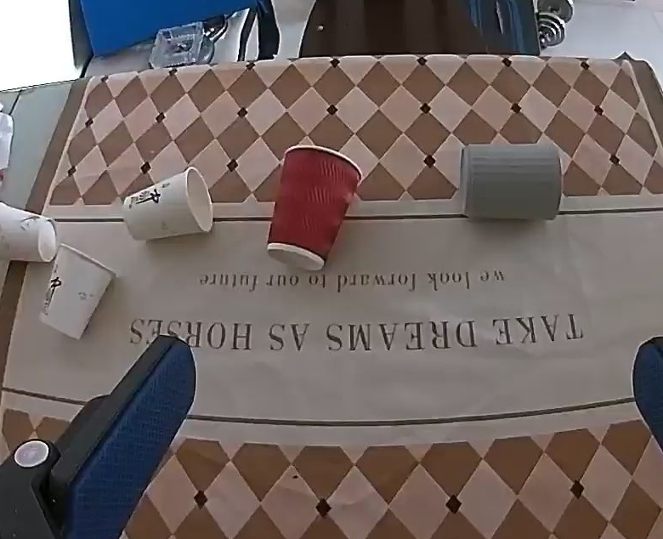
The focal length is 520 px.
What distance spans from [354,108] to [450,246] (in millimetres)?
233

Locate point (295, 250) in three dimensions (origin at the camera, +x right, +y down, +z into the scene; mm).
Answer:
(-36, -18, 521)

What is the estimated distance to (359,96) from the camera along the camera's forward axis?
67.2cm

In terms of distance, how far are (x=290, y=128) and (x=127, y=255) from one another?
0.861 ft

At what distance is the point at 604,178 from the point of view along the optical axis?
0.586 m

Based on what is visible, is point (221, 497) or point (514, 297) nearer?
point (221, 497)

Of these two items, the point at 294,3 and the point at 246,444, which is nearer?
the point at 246,444

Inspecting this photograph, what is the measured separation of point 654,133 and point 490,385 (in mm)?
425

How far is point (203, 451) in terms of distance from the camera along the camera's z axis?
50.6 cm

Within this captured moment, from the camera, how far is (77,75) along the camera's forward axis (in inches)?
46.32

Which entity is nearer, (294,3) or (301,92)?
(301,92)

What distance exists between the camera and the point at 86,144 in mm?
686

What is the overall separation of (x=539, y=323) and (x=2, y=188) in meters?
0.751

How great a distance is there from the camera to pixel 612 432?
1.528 feet

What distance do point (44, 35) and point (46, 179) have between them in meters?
0.581

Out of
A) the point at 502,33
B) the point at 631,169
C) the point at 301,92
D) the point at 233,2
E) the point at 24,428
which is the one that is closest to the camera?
the point at 24,428

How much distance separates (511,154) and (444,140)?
0.428ft

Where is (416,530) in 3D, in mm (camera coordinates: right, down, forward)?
(71, 252, 455)

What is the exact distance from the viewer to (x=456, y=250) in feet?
1.864

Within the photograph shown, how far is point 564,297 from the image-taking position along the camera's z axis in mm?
531

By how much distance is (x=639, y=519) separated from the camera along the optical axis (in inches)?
16.62

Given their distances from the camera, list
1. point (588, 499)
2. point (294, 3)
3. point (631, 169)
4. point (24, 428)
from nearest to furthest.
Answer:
point (588, 499) < point (24, 428) < point (631, 169) < point (294, 3)

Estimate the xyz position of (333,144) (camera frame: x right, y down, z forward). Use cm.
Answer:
(0.1, -15.6, 64.3)
